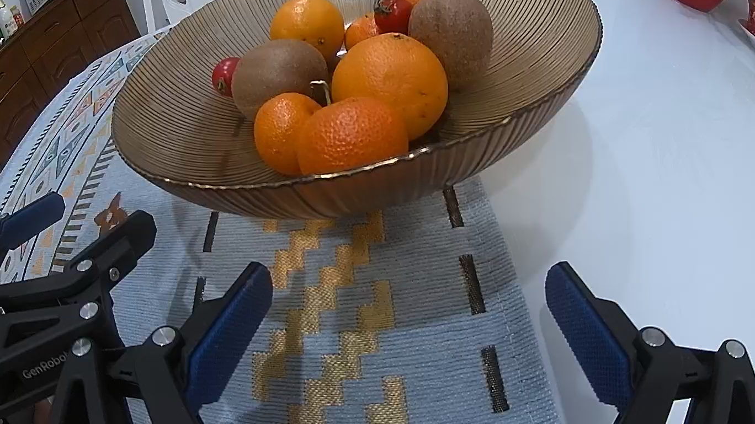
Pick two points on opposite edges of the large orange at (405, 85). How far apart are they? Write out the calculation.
True size ~ 5.4 cm
Edge pixels: (346, 56), (445, 106)
Apparent size = sqrt((445 - 346)**2 + (106 - 56)**2) = 111 px
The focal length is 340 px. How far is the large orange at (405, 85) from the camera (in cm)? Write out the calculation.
Depth = focal length * true size / apparent size = 340 * 5.4 / 111 = 16.5 cm
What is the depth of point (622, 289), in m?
0.122
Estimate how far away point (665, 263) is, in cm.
12.5
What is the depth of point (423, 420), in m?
0.096
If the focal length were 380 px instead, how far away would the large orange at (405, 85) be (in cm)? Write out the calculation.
Depth = focal length * true size / apparent size = 380 * 5.4 / 111 = 18.5 cm
